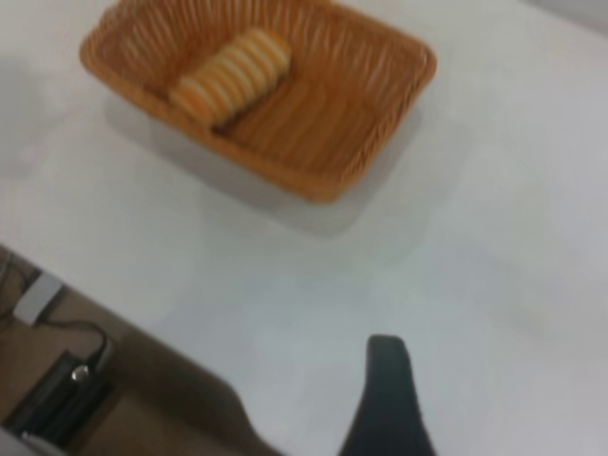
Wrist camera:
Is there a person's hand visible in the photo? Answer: No, none is visible.
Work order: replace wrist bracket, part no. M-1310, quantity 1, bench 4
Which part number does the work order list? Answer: M-1310
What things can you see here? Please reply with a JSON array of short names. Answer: ["brown basket", "striped bread-like item", "white tabletop", "dark gripper part", "black box-like device", "cable", "small light-grey block"]
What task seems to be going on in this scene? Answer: A gripper seems to be picking up a bread-like item from a basket or placing it there.
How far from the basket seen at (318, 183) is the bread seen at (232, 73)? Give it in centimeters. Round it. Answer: 17 cm
